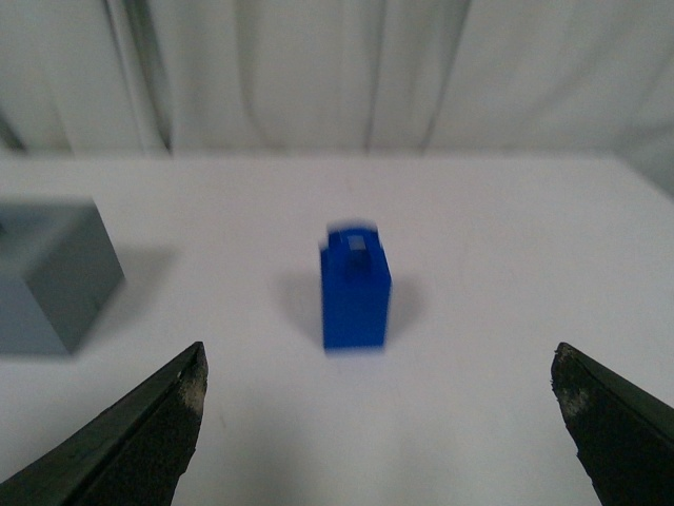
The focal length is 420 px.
The spot at pixel (129, 114) appears at a camera distance of 20 inches.
From where the picture was taken, the spot at pixel (140, 83) is about 19 inches away.
A straight line from the spot at pixel (53, 279) to the spot at pixel (140, 83) would be 12 inches long.
The spot at pixel (413, 123) appears at a camera distance of 21 inches.
Seen from the camera, the spot at pixel (436, 45) lies at a depth of 20 inches.
